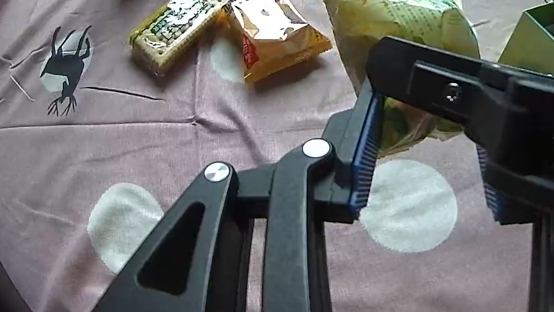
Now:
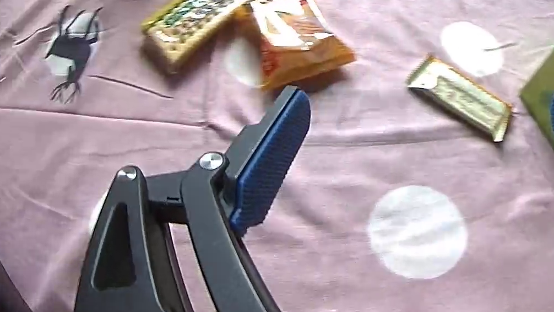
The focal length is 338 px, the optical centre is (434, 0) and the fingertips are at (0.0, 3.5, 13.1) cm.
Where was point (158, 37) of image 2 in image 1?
[145, 44]
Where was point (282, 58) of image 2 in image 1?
[262, 51]
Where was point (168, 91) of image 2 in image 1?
[158, 93]
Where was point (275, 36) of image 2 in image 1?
[253, 32]
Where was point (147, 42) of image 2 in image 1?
[135, 51]
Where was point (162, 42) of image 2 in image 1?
[149, 48]
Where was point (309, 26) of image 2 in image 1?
[285, 19]
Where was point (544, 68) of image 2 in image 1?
[515, 35]
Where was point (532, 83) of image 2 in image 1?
[506, 53]
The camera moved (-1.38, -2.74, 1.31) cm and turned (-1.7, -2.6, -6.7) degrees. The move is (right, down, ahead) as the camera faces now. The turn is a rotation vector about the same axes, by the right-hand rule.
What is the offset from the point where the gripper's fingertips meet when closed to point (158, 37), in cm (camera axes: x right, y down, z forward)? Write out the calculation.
In image 1: (145, 44)
Lens distortion: too large to triangulate
Depth by eye ≈ 20.4 cm
Right of the camera ≈ -22.2 cm
Down from the camera ≈ 3.0 cm
Offset = (right, down, depth) - fingertips = (-22.2, 3.0, 20.4) - (0.0, 3.5, 13.1) = (-22.2, -0.5, 7.3) cm
Between the fingers? no
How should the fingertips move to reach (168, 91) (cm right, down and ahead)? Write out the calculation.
In image 1: (158, 93)
Lens distortion: too large to triangulate
Depth by eye ≈ 19.4 cm
Right of the camera ≈ -20.5 cm
Down from the camera ≈ 7.0 cm
Offset = (right, down, depth) - fingertips = (-20.5, 7.0, 19.4) - (0.0, 3.5, 13.1) = (-20.5, 3.5, 6.3) cm
Between the fingers? no
